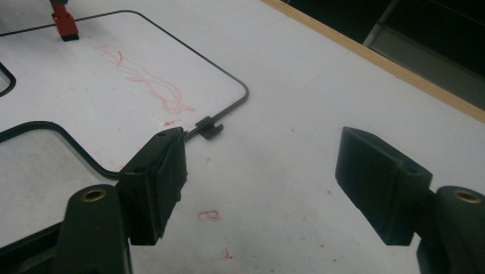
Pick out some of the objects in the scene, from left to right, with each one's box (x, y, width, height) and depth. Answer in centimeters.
- black wire frame: [0, 10, 249, 170]; 17.8 cm
- red clamp: [50, 1, 29, 40]; 23.5 cm

